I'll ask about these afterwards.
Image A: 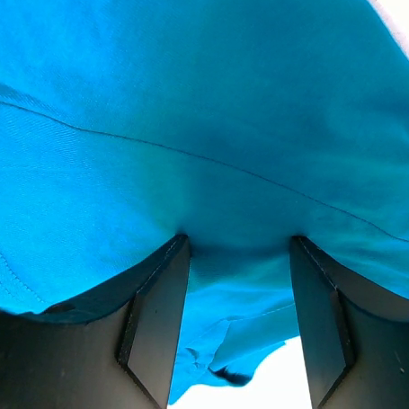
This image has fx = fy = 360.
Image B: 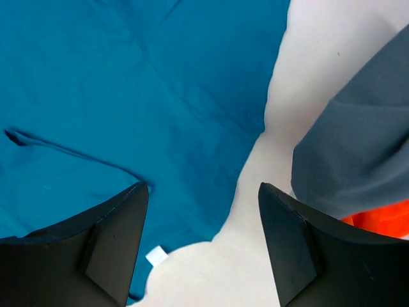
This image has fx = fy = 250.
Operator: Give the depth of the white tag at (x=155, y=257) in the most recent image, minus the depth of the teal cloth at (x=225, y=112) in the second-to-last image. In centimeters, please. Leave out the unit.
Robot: 22.2
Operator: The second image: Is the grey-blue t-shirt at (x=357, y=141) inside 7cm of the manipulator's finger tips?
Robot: no
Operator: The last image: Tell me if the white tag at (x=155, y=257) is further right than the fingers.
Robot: no
